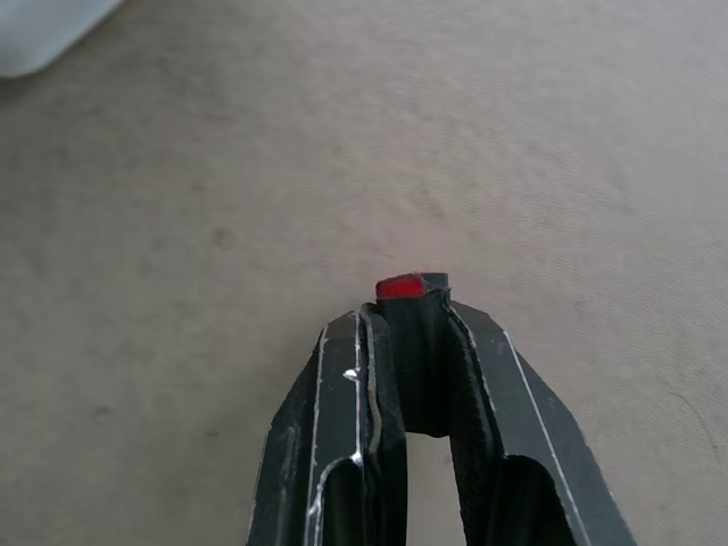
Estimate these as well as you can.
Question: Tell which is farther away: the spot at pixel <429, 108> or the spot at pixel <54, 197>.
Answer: spot at pixel <429, 108>

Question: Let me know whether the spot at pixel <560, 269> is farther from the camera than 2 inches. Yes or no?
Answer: yes

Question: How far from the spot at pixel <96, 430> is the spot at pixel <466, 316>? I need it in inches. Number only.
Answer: 3.2

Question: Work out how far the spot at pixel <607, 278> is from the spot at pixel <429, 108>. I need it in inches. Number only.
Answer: 2.7

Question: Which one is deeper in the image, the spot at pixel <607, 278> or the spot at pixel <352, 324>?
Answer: spot at pixel <607, 278>

